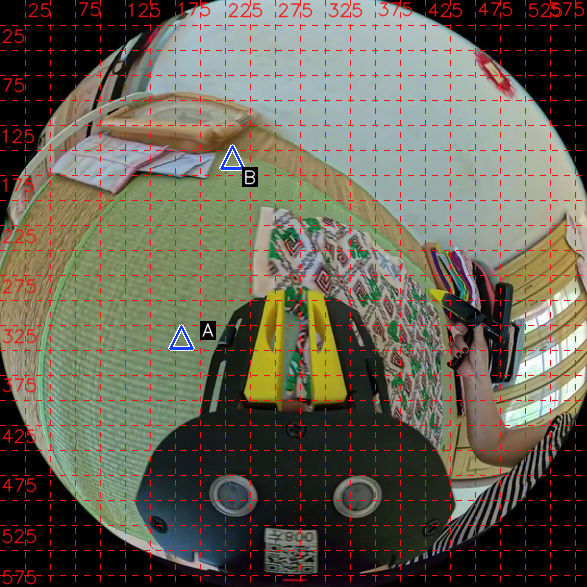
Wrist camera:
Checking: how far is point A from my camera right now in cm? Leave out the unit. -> 20.6
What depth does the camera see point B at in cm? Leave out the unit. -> 39.0
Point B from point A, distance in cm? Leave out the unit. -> 48.6
